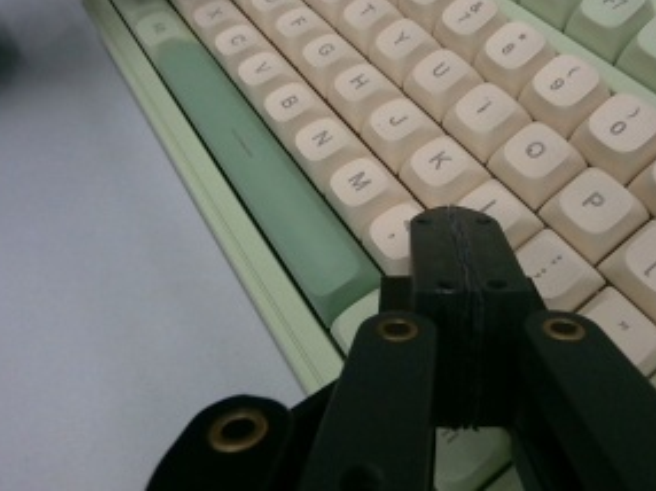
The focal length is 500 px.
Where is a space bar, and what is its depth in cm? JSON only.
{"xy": [329, 267], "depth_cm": 11.9}
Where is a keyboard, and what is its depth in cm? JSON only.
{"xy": [375, 81], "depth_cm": 14.4}
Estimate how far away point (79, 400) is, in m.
0.14
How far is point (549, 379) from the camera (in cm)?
5.8
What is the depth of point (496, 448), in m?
0.08
